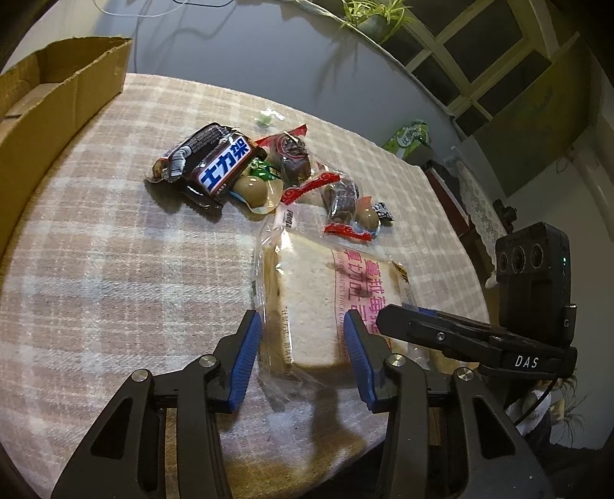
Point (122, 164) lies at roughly 12.8 cm from the camera.
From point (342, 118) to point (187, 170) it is 81.9 cm.
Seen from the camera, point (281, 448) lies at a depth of 10.1 cm.
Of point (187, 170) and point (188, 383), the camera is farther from point (187, 170).
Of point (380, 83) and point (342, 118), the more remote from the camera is point (342, 118).
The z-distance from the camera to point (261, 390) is 11.5 cm.
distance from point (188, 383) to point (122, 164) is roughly 16.1 cm
